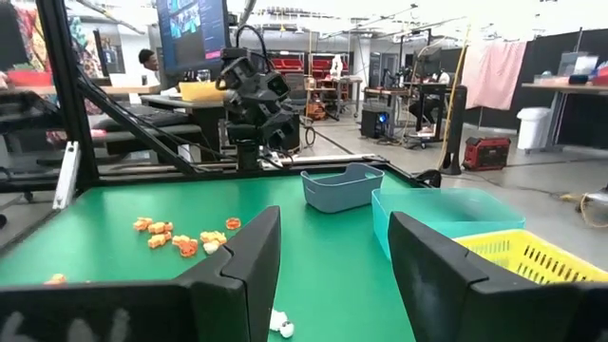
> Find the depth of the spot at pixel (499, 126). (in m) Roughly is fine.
3.8 meters
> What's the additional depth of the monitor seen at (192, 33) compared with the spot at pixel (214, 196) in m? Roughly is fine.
0.5 meters
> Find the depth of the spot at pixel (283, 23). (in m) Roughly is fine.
4.5 meters
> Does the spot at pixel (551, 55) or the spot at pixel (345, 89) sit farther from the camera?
The spot at pixel (345, 89)
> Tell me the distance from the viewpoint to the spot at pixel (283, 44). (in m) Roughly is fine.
4.6 meters
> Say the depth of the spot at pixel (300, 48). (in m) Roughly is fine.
4.6 meters
